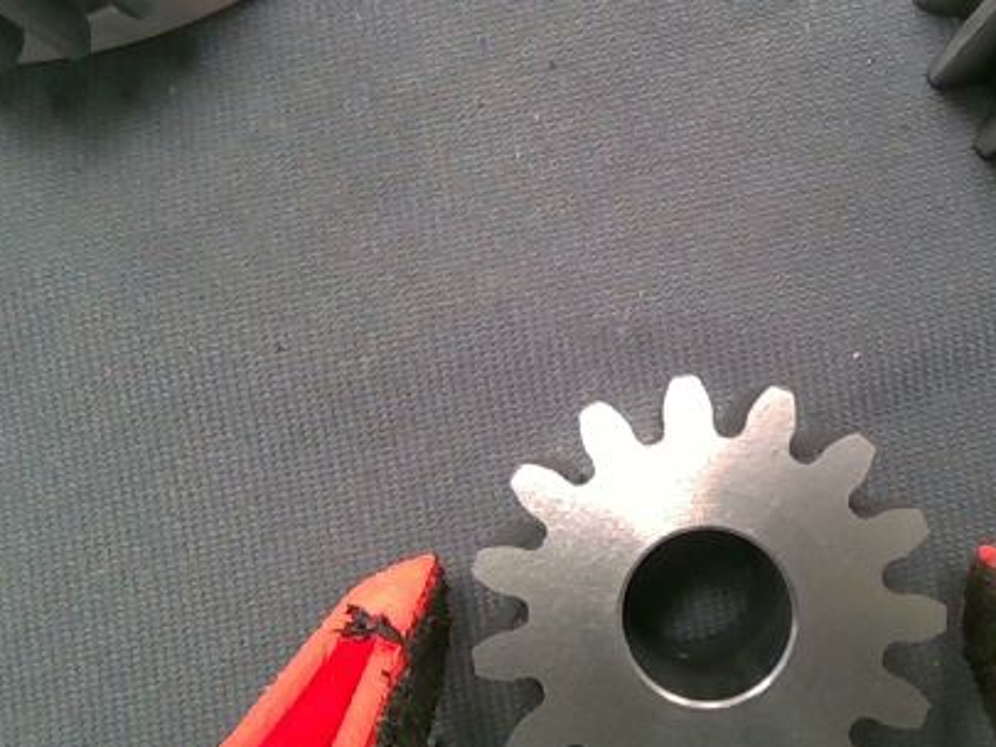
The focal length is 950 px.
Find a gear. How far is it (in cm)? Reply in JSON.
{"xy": [687, 731], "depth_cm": 8.1}
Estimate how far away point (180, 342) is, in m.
0.107
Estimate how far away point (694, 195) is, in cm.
10.8
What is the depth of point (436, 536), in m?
0.105
